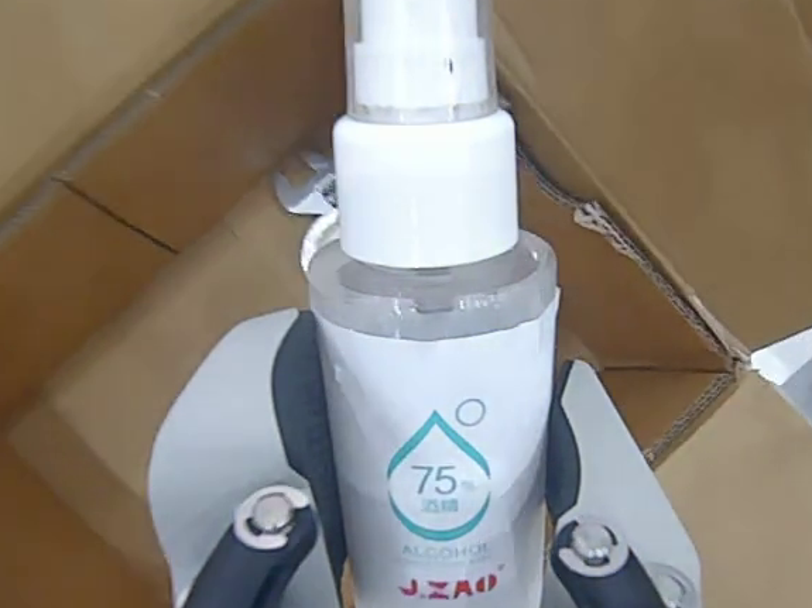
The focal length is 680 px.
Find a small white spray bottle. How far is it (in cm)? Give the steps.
Position in the image: (434, 304)
Edges: (313, 313), (555, 278)
Apparent size = √((555 − 313)² + (313 − 278)²) = 245 px
Physical size ≈ 3.9 cm
Depth = focal length × physical size / apparent size = 680 × 3.9 / 245 = 10.8 cm
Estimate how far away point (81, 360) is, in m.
0.40
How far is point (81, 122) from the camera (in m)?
0.26
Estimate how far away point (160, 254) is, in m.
0.37
